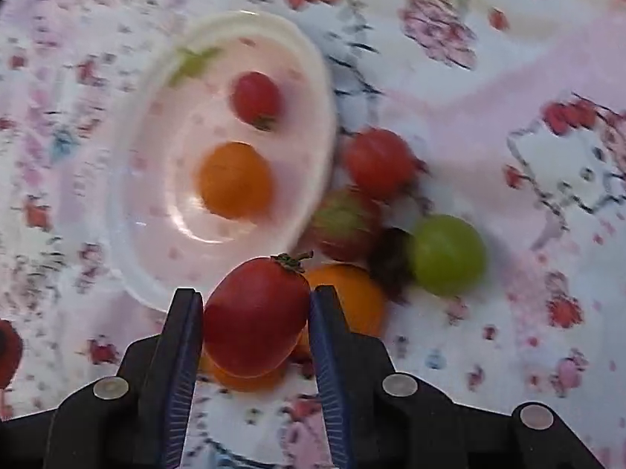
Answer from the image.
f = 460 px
In this shot, the vertical image direction of the bowl at x=155, y=130 with respect to the red tomato at x=257, y=316 is up.
To place the red tomato at x=257, y=316 at the bowl at x=155, y=130, the robot would have to move it horizontally to the left in the image.
depth from camera, the red tomato at x=257, y=316 vs the bowl at x=155, y=130: closer
